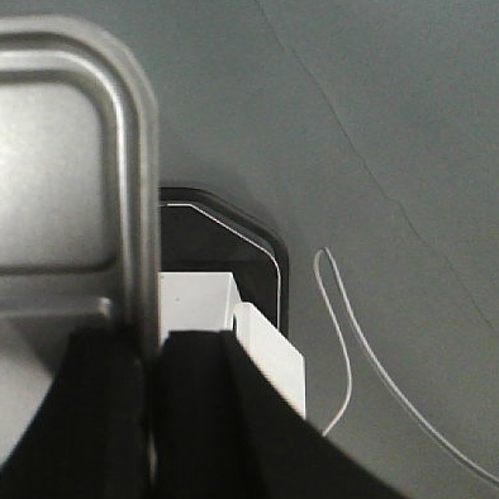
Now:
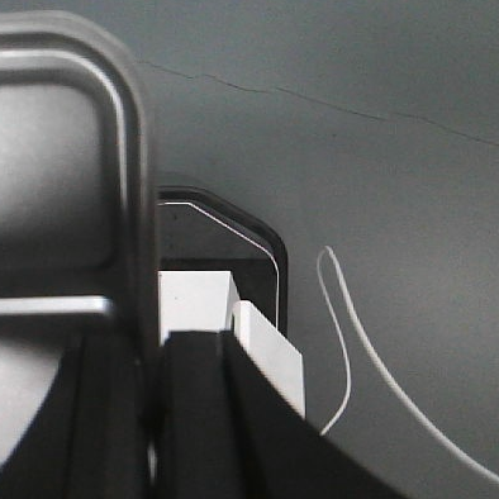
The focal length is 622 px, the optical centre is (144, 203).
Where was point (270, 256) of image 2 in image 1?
[271, 258]
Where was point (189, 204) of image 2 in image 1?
[190, 206]
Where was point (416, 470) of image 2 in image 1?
[417, 472]
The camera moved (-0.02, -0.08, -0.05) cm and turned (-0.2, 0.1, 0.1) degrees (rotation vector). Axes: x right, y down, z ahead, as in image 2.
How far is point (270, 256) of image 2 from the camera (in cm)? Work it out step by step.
Same point in image 1: (271, 258)
Lens distortion: small
Corrected for the turn = (271, 258) rotated by (0.2, -0.1, -0.1) degrees = (270, 256)
Disparity in x = 270 - 270 = 0 px, too small to triangulate
Depth: about 89.0 cm
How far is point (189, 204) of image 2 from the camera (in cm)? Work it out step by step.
Same point in image 1: (190, 206)
Lens distortion: small
Corrected for the turn = (190, 206) rotated by (0.2, -0.1, -0.1) degrees = (189, 204)
Disparity in x = 189 - 189 = 0 px, too small to triangulate
Depth: about 90.7 cm
